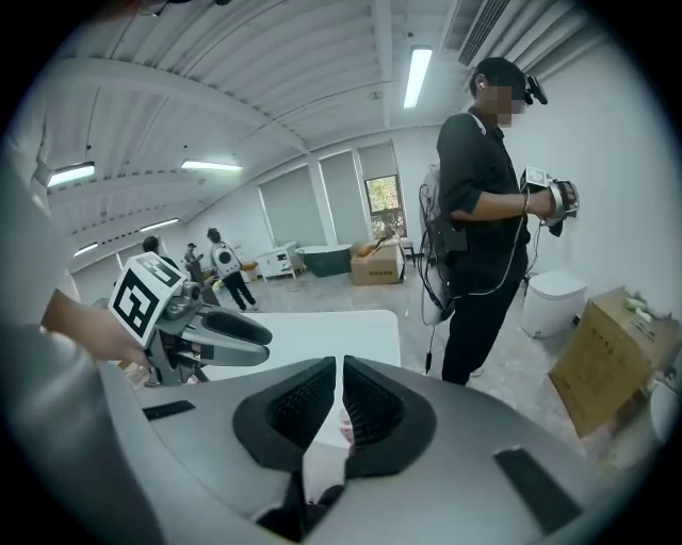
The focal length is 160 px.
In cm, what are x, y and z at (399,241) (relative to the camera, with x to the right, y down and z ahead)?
(86.7, -49.7, 232.5)

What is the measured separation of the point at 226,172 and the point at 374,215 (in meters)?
3.52

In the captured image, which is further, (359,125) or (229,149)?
(359,125)

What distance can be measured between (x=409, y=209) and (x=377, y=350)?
322.6 centimetres

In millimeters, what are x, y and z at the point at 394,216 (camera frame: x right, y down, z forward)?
(1175, -1268, 3346)

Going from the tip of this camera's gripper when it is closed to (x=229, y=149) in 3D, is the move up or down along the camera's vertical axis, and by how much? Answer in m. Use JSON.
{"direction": "up", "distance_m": 2.230}

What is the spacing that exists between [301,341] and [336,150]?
11.958 feet

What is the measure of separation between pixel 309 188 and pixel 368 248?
2.00m

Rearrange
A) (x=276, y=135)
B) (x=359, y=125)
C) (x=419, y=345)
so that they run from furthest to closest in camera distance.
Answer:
(x=359, y=125) → (x=276, y=135) → (x=419, y=345)

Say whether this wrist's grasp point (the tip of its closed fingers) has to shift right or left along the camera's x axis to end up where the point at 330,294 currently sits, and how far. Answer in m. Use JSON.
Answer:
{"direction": "left", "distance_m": 0.168}

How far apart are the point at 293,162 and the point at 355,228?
6.852 feet

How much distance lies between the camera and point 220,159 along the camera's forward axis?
2.20 metres

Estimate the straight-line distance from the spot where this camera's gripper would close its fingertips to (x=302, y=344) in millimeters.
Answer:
901

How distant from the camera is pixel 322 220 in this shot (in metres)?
3.56

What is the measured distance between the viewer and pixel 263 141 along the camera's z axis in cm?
222.6

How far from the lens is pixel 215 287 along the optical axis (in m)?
3.60

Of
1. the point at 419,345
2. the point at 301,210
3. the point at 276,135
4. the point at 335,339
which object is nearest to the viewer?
the point at 335,339

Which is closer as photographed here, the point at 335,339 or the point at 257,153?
the point at 335,339

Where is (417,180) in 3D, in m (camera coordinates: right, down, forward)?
(1.555, -1.928, 2.864)

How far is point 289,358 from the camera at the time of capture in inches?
31.65

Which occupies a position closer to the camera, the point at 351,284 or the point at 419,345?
the point at 419,345

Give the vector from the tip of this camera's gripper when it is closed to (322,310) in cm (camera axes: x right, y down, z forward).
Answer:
(-26.3, 46.1, 213.0)

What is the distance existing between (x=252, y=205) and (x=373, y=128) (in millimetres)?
3335

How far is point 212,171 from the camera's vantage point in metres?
2.49

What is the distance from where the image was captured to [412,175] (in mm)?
2847

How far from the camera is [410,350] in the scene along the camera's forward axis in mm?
1282

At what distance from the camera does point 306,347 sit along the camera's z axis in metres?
0.86
